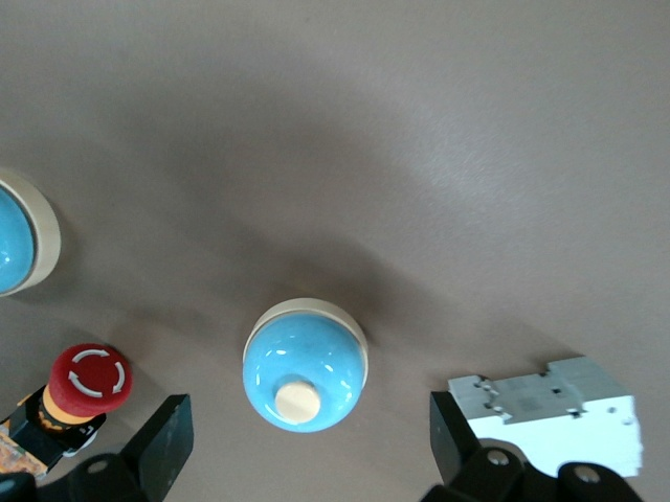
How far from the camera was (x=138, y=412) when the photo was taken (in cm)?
22.6

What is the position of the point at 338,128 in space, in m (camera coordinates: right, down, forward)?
(0.001, -0.056, 0.182)

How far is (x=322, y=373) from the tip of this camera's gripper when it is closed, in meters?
0.01

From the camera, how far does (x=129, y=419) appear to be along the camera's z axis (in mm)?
228

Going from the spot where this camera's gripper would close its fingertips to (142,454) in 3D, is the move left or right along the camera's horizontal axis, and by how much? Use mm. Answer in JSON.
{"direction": "left", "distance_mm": 44}

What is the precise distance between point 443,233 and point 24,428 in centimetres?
22.7

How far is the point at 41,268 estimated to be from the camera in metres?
0.20

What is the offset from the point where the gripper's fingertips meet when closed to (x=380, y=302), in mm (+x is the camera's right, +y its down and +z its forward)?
(32, -35, 38)

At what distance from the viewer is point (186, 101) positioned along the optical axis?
7.19 inches

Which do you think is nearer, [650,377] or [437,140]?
[437,140]

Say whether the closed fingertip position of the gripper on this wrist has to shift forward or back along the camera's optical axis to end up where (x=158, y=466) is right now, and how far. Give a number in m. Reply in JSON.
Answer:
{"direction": "back", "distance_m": 0.043}

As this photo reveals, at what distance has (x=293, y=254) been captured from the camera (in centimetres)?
19.8

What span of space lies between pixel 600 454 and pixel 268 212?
0.18 meters

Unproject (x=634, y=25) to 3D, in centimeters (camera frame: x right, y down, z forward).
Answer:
(12.2, -9.4, 16.6)

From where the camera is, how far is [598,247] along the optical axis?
18.9 cm

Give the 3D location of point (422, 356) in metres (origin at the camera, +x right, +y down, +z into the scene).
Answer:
(0.044, 0.053, 0.208)

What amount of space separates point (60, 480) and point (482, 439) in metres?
0.16

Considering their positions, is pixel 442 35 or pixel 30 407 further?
pixel 30 407

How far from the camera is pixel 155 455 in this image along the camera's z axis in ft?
0.39

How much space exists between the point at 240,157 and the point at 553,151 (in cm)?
14.2

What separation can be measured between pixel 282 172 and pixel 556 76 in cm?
12.7

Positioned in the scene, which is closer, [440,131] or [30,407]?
[440,131]

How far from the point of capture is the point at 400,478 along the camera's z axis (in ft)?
0.74

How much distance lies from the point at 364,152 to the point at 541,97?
80mm

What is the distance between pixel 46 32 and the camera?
0.582ft
